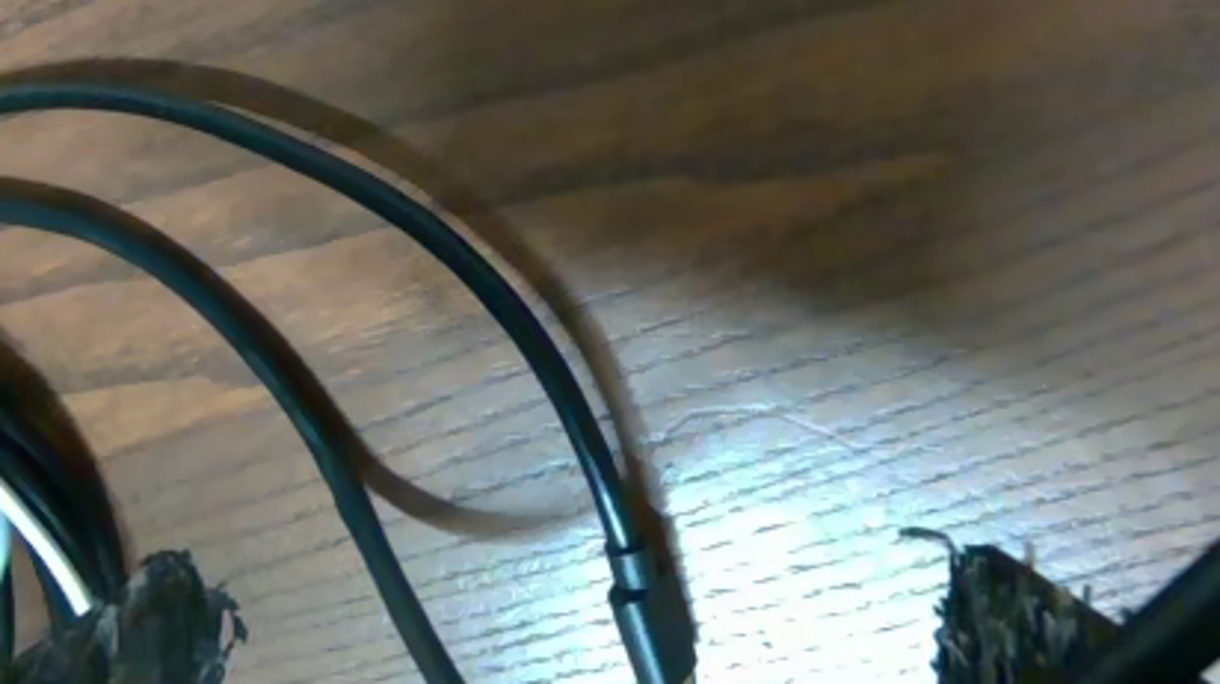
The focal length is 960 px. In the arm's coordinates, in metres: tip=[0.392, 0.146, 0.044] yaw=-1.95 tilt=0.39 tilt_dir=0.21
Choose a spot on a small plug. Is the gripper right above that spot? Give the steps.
Small plug: pixel (649, 602)
Spot straight below the gripper: (632, 501)
Gap right in the picture ≈ 0.003 m
Gap up in the picture ≈ -0.015 m
Picture right, in the arm's axes = (cos(yaw), sin(yaw)) = (cos(-1.95), sin(-1.95)) = (-0.370, -0.929)
Picture up, in the arm's axes = (-sin(yaw), cos(yaw)) = (0.929, -0.370)
Move = gap right · picture right + gap up · picture up = 0.003 · (-0.370, -0.929) + (-0.015) · (0.929, -0.370) = (-0.015, 0.003) m
Goal = tip + move = (0.392, 0.146) + (-0.015, 0.003) = (0.377, 0.149) m
Length of the move = √((-0.015)² + 0.003²) = 0.015 m
Lined up (within 0.02 m)? 0.015 < 0.02, so yes
